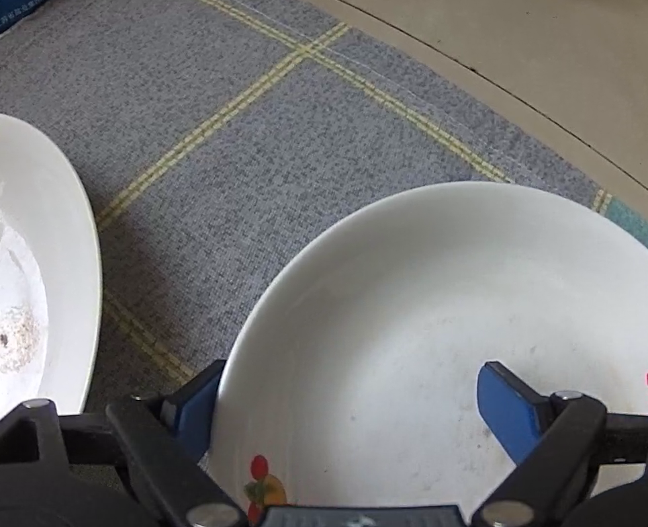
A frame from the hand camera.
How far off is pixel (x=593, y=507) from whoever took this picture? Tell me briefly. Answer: Pixel (x=593, y=507) sits about 5.6 cm away.
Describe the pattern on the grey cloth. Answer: The grey cloth has crossing yellow double lines that form a large check pattern.
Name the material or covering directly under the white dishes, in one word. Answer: Cloth
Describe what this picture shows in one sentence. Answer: A black gripper with blue pads reaches over a white dish with a colourful printed design, with another white dish to the left, both on a grey cloth with yellow lines.
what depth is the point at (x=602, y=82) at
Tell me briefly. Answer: 24.7 cm or so.
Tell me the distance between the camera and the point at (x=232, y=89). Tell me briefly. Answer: It's about 22.0 cm away.
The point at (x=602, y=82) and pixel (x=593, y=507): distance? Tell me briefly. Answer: About 26.9 cm apart.
